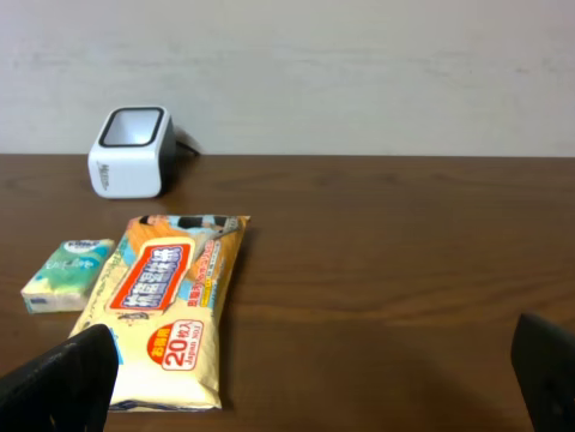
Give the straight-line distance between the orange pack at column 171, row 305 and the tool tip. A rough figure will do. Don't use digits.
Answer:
Twenty-one centimetres.
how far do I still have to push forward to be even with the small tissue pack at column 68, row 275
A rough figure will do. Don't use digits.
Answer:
Twenty centimetres.
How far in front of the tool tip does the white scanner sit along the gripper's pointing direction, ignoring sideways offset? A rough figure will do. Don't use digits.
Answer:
Thirty-nine centimetres.
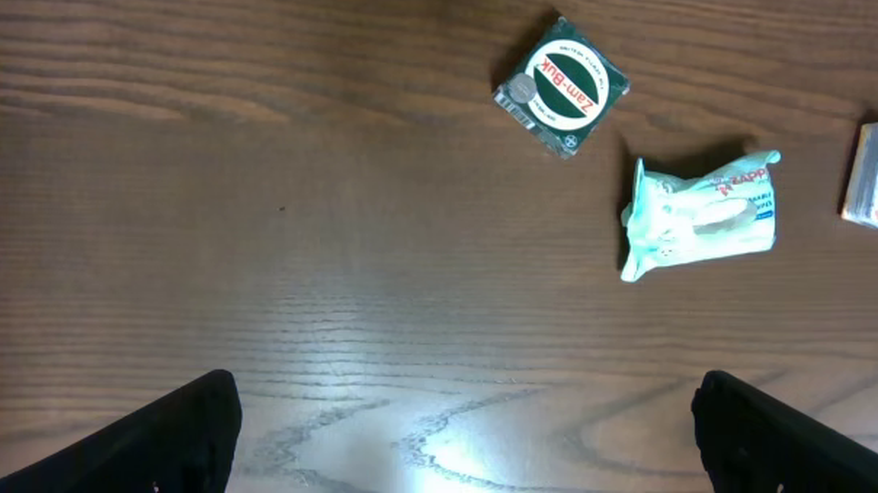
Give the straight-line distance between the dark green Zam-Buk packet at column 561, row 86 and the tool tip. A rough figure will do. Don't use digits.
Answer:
Twenty-five centimetres.
